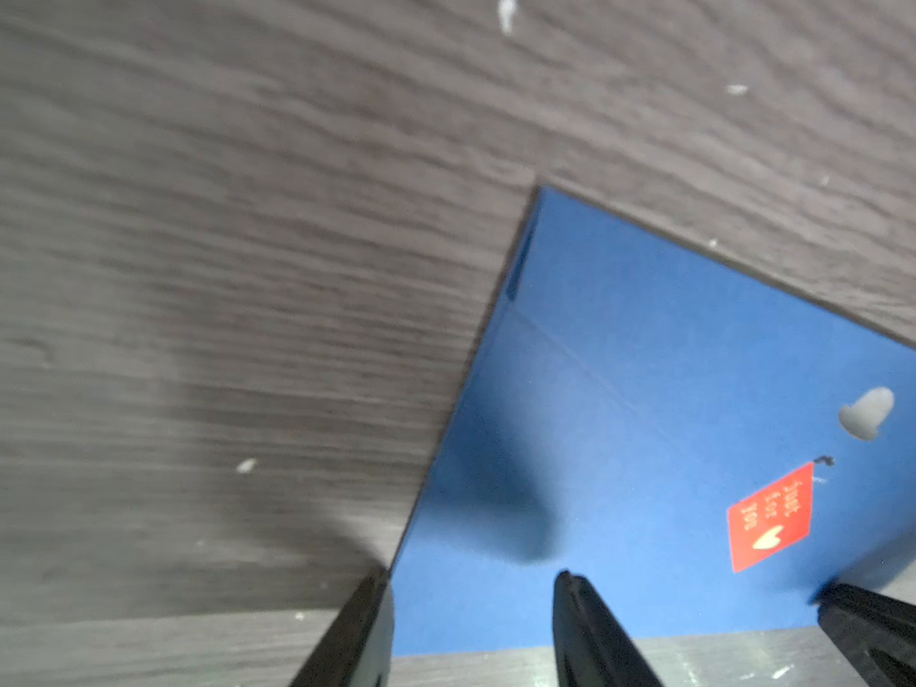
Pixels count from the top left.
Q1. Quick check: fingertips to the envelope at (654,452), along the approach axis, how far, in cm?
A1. 1.4 centimeters.

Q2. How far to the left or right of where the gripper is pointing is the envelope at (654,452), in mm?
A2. Right 42 millimeters.

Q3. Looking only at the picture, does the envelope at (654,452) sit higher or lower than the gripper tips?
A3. Higher.

